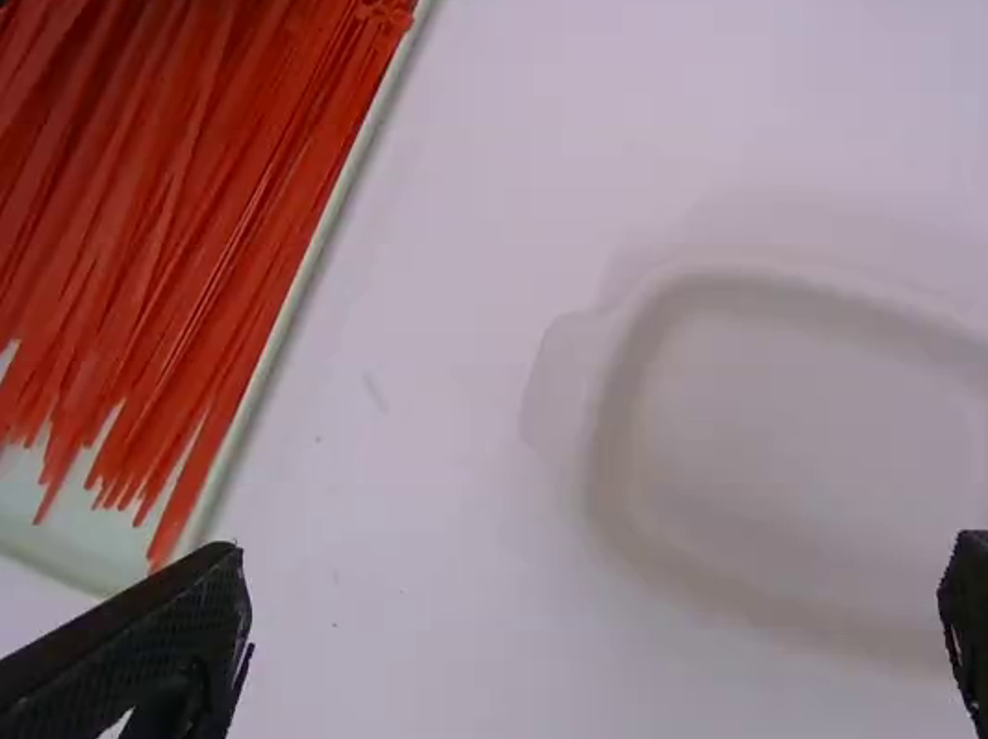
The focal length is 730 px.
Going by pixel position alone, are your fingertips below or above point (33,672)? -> above
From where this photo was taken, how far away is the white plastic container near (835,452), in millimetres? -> around 311 millimetres
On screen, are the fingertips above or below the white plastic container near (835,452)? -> below
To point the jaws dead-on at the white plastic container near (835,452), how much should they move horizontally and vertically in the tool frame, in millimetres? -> right: 101 millimetres and down: 117 millimetres
